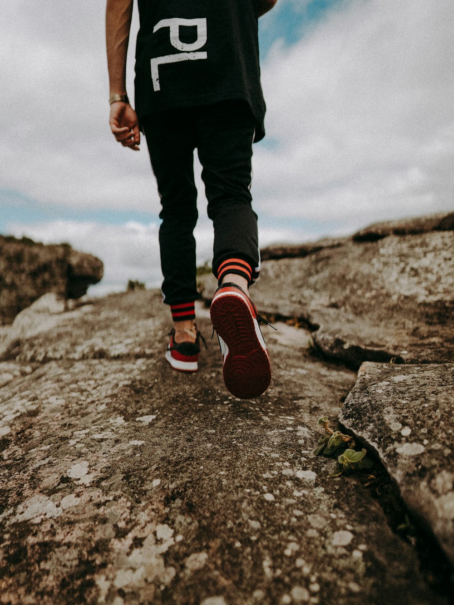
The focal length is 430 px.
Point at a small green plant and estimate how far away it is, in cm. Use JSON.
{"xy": [341, 450], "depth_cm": 94.0}
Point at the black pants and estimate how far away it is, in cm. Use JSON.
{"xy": [219, 180], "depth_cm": 119.8}
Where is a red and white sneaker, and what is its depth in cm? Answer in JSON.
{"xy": [240, 342], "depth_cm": 104.2}
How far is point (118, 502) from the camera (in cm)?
83.7
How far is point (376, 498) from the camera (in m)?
0.816
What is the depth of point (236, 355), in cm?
105.7
